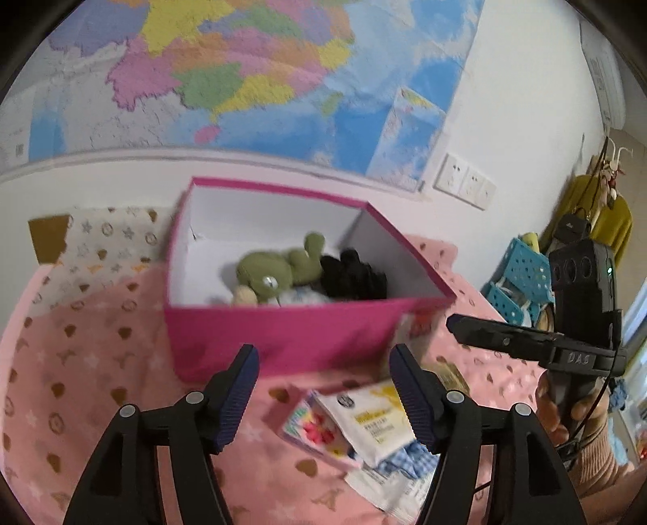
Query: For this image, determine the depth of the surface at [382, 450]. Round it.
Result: That's 16 cm.
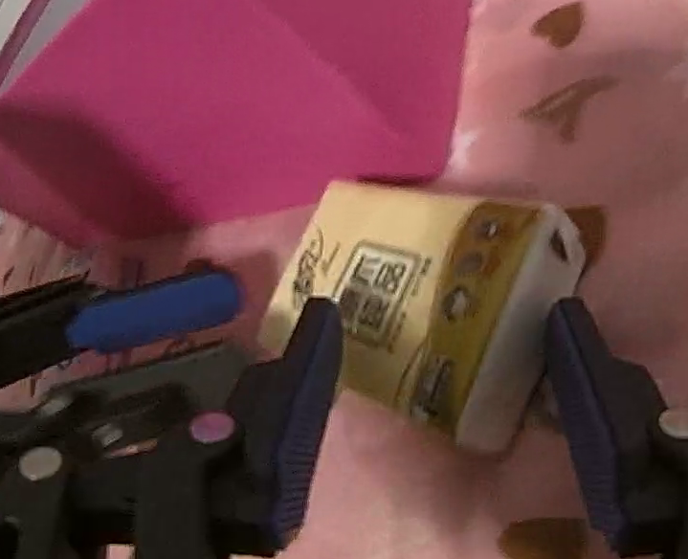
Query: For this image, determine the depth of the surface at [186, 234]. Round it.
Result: That's 27 cm.
